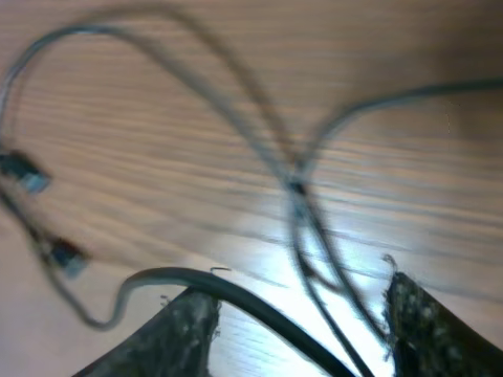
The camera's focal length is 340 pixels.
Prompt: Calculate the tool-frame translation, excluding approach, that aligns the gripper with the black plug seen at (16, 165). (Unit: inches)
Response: The sideways and vertical offset from the gripper's axis to the black plug seen at (16, 165) is 8.6 in to the left and 0.9 in down.

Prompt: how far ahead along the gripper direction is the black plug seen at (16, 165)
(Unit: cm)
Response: The black plug seen at (16, 165) is 17.4 cm ahead.

